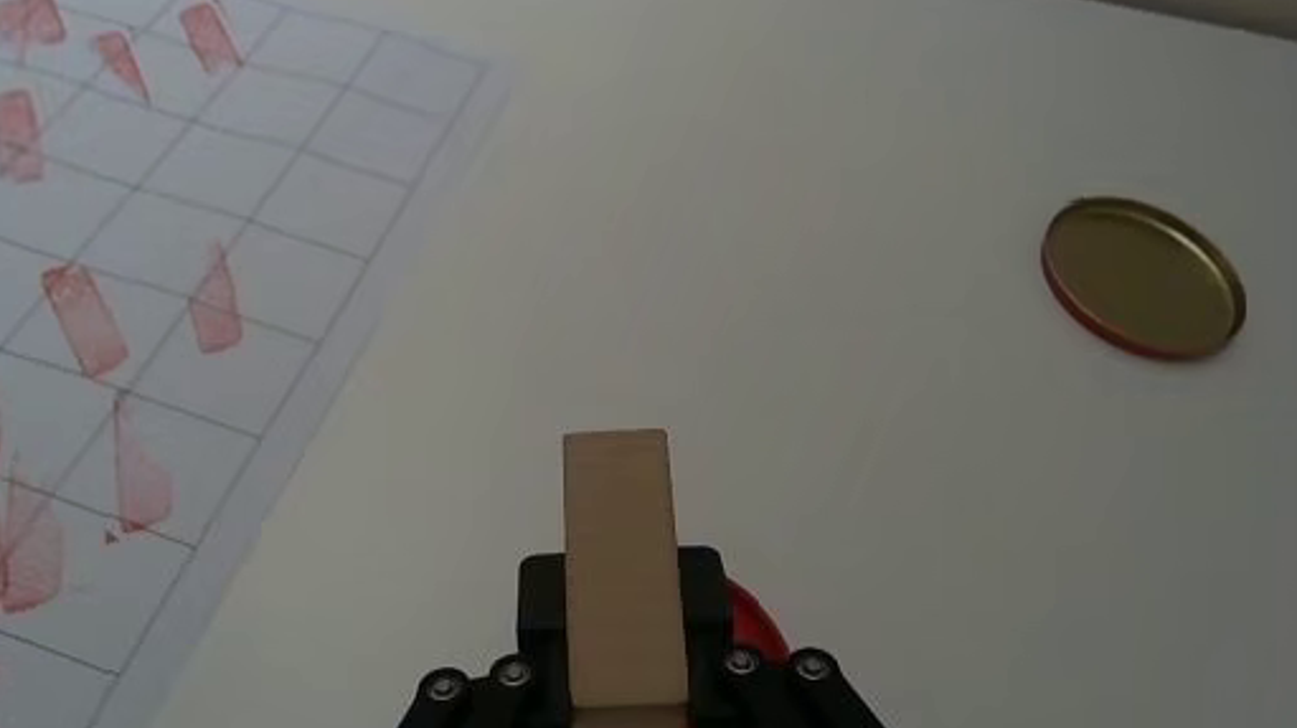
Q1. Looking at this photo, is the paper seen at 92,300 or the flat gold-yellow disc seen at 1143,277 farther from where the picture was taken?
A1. flat gold-yellow disc

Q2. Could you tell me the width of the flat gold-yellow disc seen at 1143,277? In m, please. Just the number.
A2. 0.066

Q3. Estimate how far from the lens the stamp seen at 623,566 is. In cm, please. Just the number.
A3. 15.8

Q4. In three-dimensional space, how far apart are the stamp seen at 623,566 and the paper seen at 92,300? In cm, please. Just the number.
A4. 19.5

